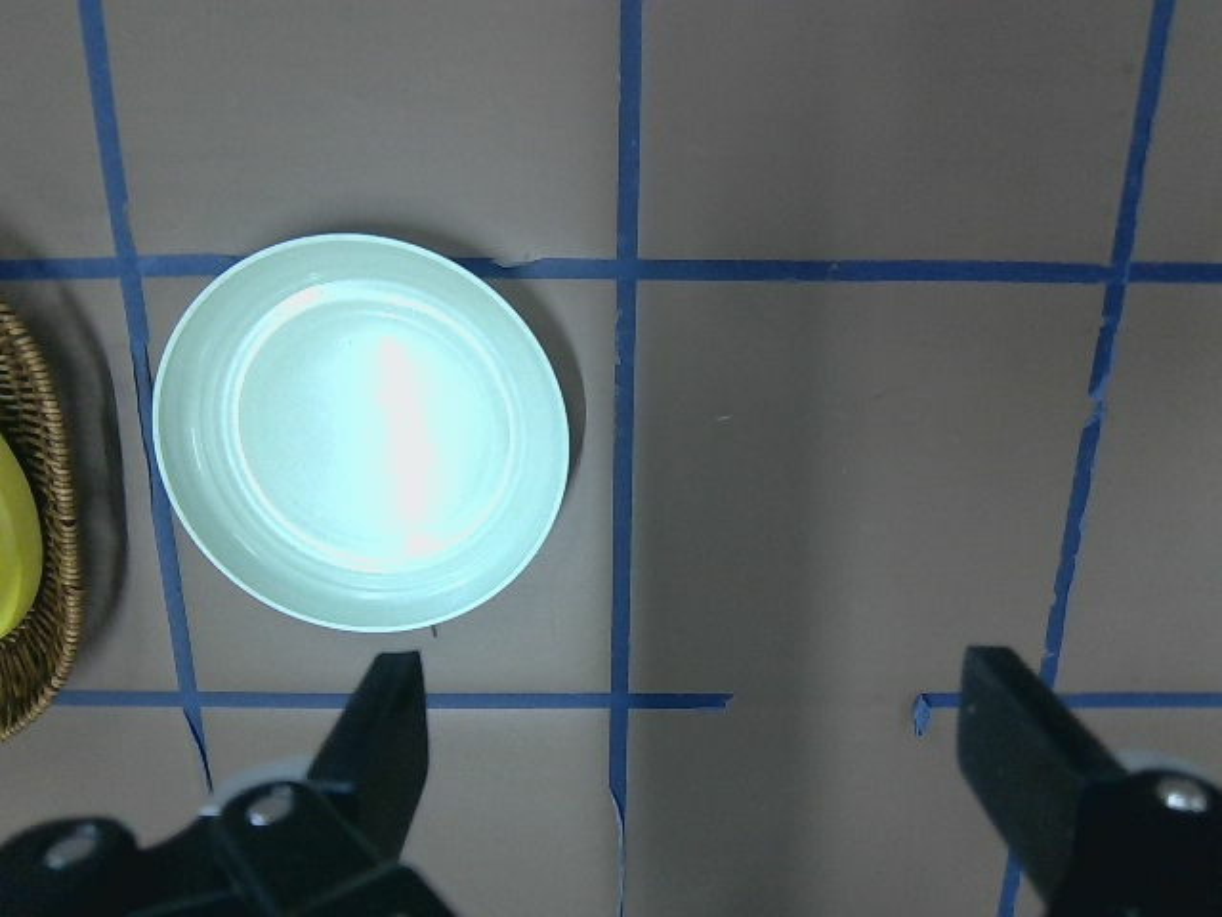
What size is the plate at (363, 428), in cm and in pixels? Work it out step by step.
True span ≈ 19.8 cm
Opposite edges: (155, 432), (568, 432)
Span in pixels = 568 − 155 = 413 px
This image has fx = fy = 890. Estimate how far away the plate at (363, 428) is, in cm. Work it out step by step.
Depth = focal length × true span / span in pixels = 890 × 19.8 / 413 = 42.7 cm
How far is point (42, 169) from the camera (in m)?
0.413
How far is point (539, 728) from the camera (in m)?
0.504
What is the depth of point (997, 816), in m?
0.132
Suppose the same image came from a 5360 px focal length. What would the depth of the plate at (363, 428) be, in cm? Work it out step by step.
Depth = focal length × true span / span in pixels = 5360 × 19.8 / 413 = 257.0 cm
